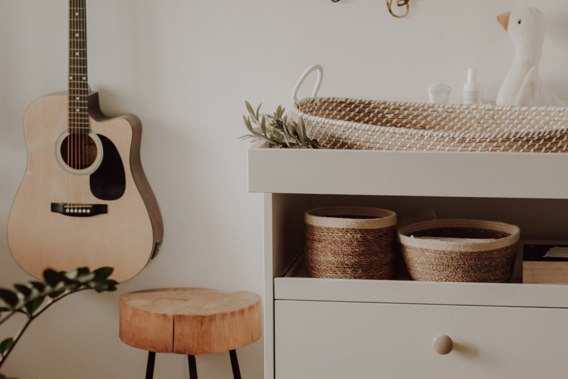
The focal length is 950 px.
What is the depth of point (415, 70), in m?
2.59
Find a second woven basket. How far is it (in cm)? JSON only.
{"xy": [459, 251], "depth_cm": 203.9}
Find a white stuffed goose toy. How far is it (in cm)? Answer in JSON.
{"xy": [525, 61], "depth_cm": 244.8}
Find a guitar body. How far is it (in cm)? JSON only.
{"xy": [82, 195], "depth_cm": 268.0}
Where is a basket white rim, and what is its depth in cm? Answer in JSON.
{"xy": [455, 245], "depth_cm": 203.7}
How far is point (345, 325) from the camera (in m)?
2.07
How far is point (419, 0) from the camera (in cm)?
256.3
